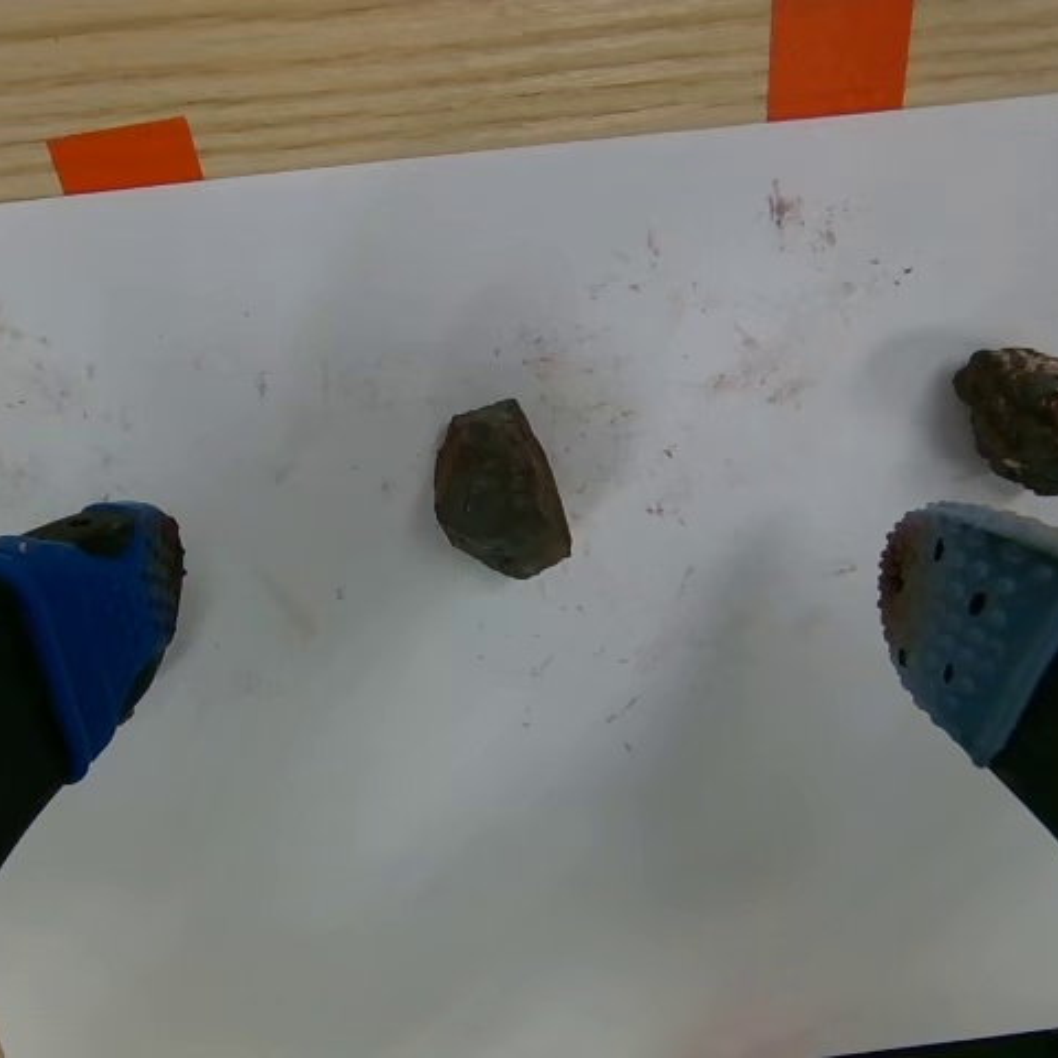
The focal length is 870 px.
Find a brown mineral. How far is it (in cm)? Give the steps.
Pixel: (499, 505)
Edges: (469, 413), (520, 578)
Apparent size = √((520 − 469)² + (578 − 413)²) = 173 px
Physical size ≈ 2.6 cm
Depth = focal length × physical size ÷ apparent size = 870 × 2.6 ÷ 173 = 13.1 cm
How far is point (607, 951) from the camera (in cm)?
19.2
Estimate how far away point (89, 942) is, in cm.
18.2
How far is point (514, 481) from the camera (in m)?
0.125
